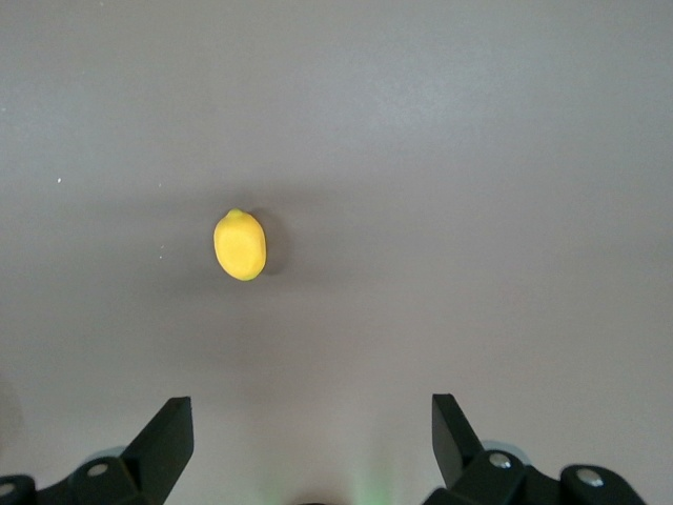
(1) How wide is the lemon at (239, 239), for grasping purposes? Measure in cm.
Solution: That'd be about 6.1 cm.
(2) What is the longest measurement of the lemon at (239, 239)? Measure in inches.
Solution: Looks like 3.4 in.
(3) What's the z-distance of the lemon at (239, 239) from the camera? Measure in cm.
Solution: Roughly 49.6 cm.
